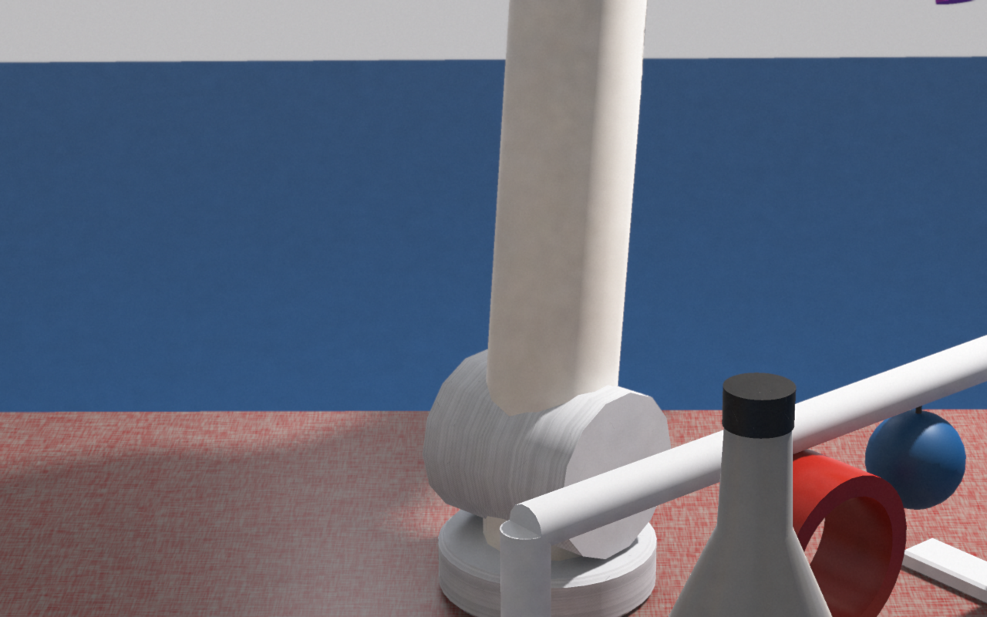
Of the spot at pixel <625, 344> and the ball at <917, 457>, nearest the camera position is the ball at <917, 457>.
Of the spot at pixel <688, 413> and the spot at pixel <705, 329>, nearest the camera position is the spot at pixel <688, 413>.
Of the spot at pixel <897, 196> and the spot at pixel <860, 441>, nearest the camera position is the spot at pixel <860, 441>.
